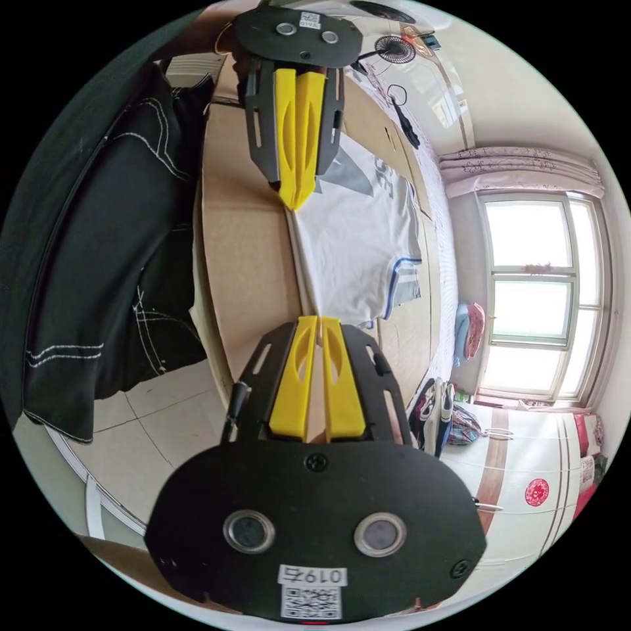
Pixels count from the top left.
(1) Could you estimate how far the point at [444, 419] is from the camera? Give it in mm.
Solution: Approximately 737 mm
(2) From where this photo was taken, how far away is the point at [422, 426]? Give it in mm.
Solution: Approximately 797 mm
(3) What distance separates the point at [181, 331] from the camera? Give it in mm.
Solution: Approximately 186 mm
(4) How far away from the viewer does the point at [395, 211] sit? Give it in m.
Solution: Approximately 0.470 m
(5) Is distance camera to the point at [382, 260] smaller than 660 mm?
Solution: Yes
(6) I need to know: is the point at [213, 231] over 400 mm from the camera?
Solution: No
